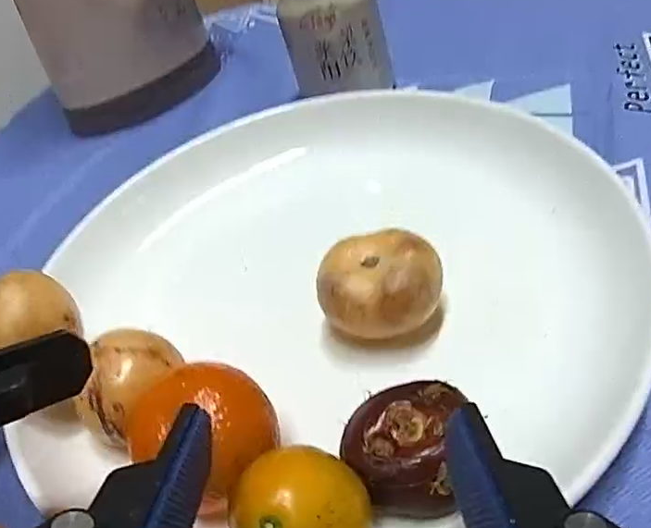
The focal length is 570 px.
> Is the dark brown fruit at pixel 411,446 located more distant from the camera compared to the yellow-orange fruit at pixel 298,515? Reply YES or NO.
YES
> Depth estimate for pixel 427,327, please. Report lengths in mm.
It's about 210mm away.
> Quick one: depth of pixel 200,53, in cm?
About 47.2cm.
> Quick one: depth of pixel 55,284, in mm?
The camera is 197mm from pixel 55,284.
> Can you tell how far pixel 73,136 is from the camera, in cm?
Its depth is about 47.6cm.
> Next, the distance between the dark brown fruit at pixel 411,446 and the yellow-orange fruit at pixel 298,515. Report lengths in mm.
Estimated: 40mm.
